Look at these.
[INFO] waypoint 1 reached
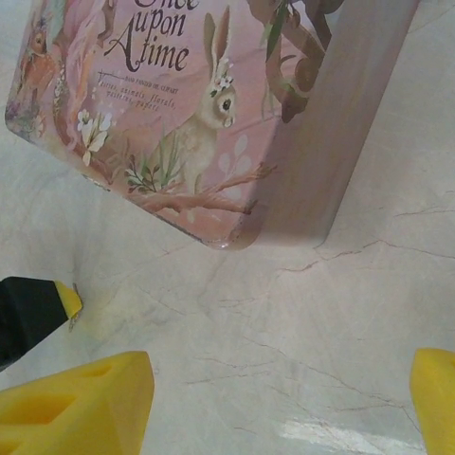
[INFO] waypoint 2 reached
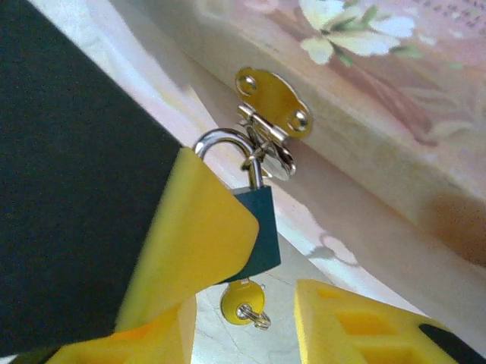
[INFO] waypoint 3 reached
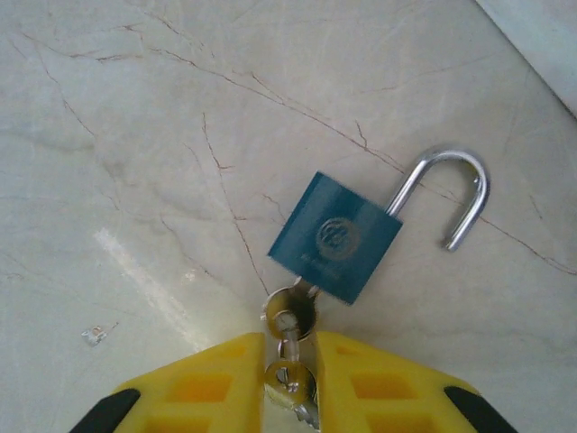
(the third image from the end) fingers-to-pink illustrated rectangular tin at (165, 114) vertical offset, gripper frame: Up: 1.7 in.
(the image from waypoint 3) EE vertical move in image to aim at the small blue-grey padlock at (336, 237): Up.
